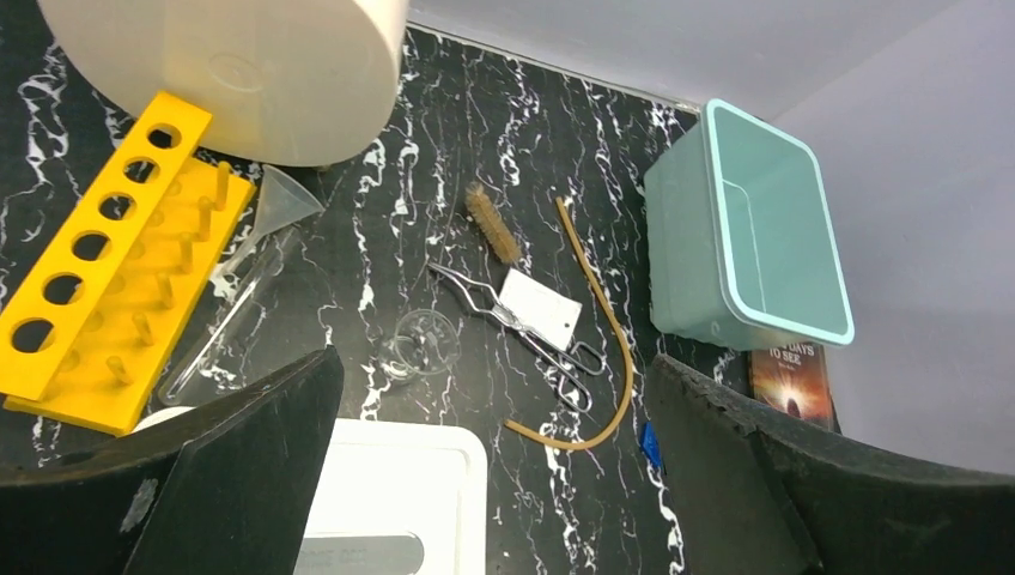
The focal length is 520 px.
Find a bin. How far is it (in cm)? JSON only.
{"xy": [724, 215], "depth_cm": 56.2}
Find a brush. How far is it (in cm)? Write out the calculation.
Pixel: (480, 206)
Endpoints: (468, 186), (513, 261)
Span in pixels = sqrt((513 - 468)**2 + (261 - 186)**2) = 87 px
Real span ~ 9.6 cm
Distance = focal length * real span / span in pixels = 520 * 9.6 / 87 = 57.4 cm
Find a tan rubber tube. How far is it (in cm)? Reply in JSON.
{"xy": [512, 425], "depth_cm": 52.7}
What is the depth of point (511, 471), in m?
0.52
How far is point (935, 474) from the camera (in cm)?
6.0
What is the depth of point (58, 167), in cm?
41.5
